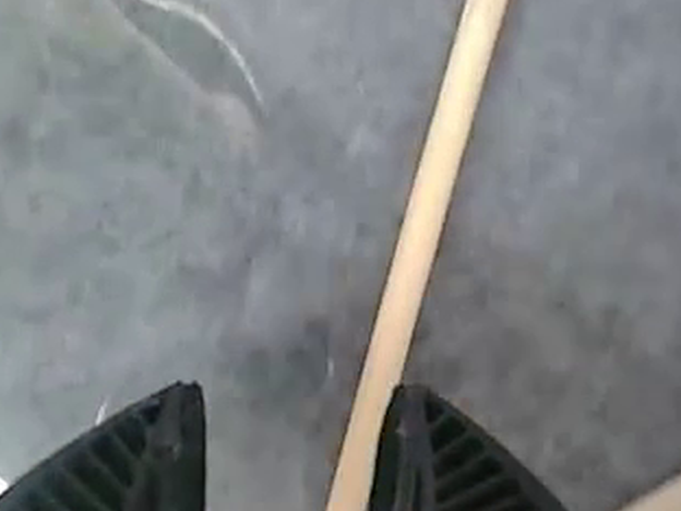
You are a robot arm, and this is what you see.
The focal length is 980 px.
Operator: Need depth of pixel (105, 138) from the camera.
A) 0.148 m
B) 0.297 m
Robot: A)
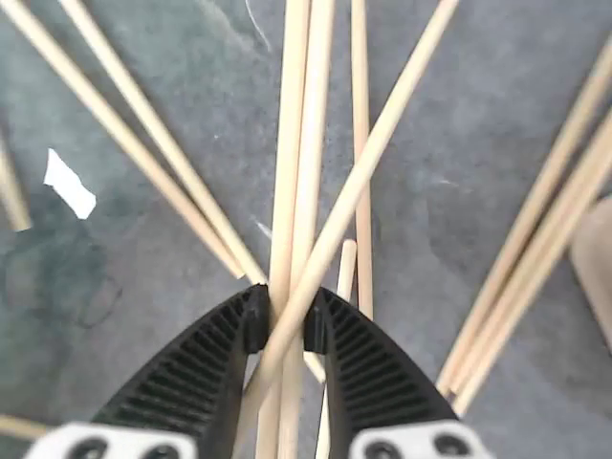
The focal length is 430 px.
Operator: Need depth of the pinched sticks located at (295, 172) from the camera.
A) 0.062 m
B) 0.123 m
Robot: B)
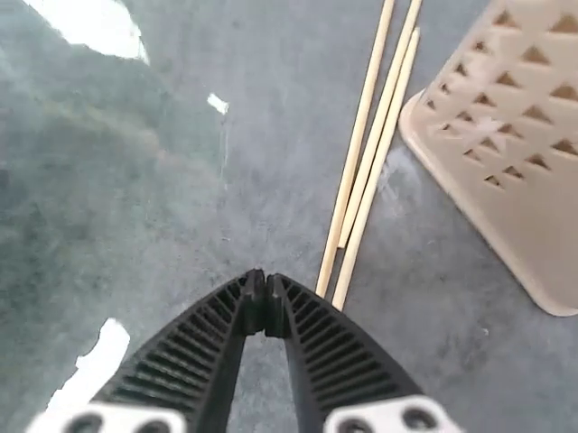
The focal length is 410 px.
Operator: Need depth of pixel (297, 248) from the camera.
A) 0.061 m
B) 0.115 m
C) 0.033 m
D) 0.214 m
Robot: D)
